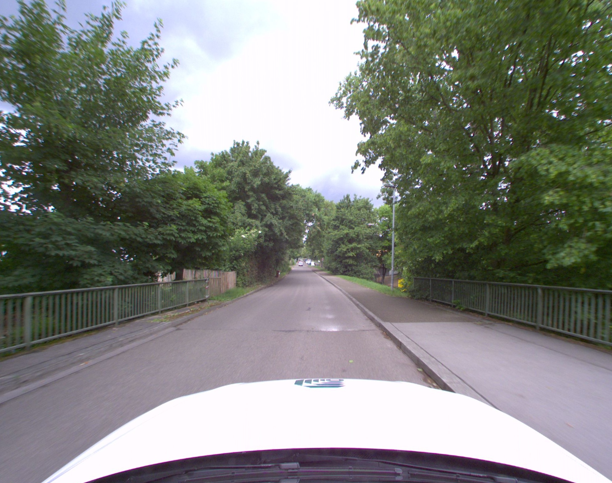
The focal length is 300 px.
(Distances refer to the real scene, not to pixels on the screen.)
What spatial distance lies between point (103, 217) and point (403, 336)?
9.70m

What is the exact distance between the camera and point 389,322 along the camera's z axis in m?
7.43

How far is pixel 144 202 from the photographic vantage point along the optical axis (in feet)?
32.9

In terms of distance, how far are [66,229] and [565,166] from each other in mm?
11215

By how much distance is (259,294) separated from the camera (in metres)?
18.2

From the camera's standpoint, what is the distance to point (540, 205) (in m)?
6.32

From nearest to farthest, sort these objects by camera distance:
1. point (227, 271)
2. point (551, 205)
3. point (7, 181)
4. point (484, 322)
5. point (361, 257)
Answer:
point (551, 205) → point (484, 322) → point (7, 181) → point (227, 271) → point (361, 257)

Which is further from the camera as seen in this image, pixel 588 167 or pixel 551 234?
pixel 551 234

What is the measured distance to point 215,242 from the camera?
1338 centimetres

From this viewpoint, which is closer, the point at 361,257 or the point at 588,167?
the point at 588,167

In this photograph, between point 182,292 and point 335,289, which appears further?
point 335,289

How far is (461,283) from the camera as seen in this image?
974 cm

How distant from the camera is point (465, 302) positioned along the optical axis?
31.3 ft

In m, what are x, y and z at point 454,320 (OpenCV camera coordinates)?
(3.91, 2.05, 7.68)

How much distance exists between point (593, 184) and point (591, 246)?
1.27 m

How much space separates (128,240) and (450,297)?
11.1 meters

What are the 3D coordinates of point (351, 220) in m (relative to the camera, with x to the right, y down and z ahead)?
(6.46, -2.86, 43.24)

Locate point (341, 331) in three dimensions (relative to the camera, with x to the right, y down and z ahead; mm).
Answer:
(876, 2181, 7194)

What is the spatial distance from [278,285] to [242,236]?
28.2ft

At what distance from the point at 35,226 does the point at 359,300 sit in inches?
429

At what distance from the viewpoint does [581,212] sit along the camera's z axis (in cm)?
559

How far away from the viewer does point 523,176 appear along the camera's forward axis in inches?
250

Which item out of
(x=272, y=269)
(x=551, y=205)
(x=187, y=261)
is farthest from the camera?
(x=272, y=269)
